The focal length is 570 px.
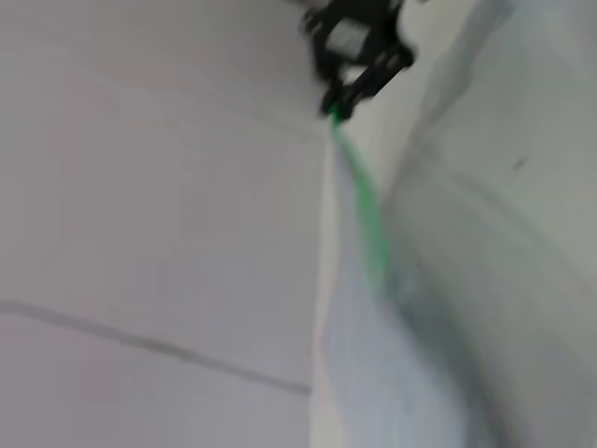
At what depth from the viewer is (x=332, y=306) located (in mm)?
552

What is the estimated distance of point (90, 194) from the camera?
56.9 centimetres

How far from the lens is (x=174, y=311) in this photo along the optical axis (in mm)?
526

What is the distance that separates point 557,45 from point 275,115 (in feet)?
1.670

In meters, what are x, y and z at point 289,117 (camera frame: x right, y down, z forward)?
(-0.004, -0.158, 0.820)

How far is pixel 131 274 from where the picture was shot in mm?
531

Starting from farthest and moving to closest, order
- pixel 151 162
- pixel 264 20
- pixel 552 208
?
pixel 264 20
pixel 151 162
pixel 552 208

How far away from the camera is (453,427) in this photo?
30.1 cm

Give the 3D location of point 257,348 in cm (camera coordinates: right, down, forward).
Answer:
(-3.3, 11.6, 54.0)

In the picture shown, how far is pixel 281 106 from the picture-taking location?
82.7 centimetres

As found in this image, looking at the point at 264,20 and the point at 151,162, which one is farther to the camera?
the point at 264,20

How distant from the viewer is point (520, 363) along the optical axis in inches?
10.60

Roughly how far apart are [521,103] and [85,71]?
523 millimetres

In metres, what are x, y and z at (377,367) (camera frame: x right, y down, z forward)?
(0.062, 0.102, 0.413)

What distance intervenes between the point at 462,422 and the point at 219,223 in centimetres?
38.2

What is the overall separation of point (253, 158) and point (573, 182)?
0.486m

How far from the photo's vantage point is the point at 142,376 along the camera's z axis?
1.552ft

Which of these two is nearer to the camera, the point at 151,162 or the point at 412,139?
the point at 412,139

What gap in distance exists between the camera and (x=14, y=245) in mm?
500

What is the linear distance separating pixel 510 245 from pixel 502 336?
0.167ft

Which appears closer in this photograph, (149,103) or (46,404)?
(46,404)

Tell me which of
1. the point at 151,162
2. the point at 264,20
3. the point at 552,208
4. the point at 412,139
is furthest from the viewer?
the point at 264,20

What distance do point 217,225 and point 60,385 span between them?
23.8cm
